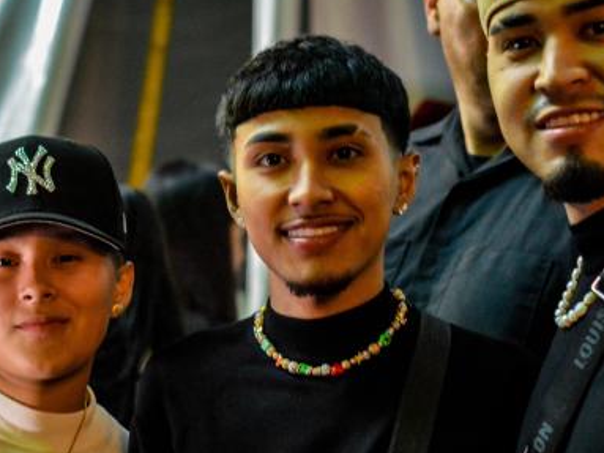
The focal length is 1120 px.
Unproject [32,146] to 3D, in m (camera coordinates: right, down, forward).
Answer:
(-0.36, -0.11, 1.48)

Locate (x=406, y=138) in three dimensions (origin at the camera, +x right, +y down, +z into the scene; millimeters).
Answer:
(135, -115, 1458)

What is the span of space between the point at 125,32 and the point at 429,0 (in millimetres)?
1306

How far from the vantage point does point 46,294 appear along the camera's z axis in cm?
139

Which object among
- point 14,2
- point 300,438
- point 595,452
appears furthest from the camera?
point 14,2

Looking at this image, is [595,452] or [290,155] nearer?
[595,452]

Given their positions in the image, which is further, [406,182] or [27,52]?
[27,52]

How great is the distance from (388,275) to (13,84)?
143cm

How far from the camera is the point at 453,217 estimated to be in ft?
5.80

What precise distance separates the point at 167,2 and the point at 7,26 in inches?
17.8

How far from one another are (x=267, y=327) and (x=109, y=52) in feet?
5.93

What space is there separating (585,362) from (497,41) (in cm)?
36

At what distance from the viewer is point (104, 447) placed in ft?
4.79

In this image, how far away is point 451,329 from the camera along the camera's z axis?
134 cm

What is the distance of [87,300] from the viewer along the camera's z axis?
55.7 inches

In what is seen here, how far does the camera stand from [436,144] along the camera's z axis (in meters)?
2.01

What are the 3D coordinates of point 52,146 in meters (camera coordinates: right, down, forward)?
(-0.33, -0.11, 1.48)

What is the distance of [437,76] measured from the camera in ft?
8.75

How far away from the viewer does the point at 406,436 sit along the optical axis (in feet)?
4.02

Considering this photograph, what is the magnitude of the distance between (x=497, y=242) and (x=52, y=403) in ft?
2.17

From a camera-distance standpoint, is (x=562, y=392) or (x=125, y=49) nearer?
(x=562, y=392)

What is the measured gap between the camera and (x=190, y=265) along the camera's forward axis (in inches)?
101

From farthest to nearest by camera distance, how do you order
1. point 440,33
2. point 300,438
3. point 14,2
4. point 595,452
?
point 14,2
point 440,33
point 300,438
point 595,452
